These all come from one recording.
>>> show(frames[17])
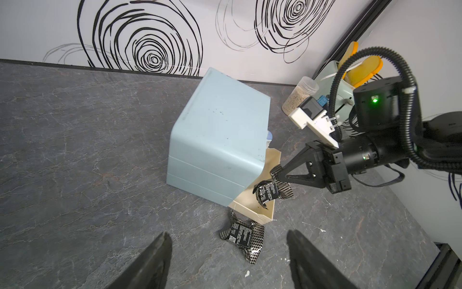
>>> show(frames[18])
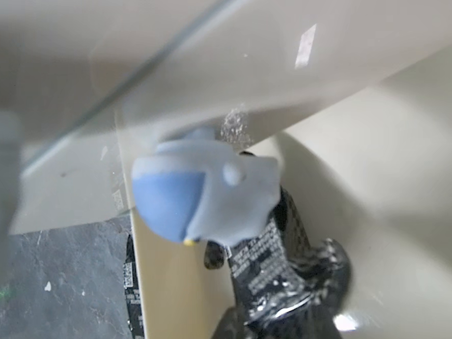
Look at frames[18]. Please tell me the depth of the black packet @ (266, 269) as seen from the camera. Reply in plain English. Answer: 139 millimetres.
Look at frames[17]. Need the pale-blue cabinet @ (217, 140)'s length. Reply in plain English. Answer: 218 millimetres, roughly.
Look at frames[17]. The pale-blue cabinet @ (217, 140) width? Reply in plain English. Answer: My estimate is 128 millimetres.
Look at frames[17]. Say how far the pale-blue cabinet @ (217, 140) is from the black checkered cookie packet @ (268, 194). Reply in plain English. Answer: It's about 154 millimetres.
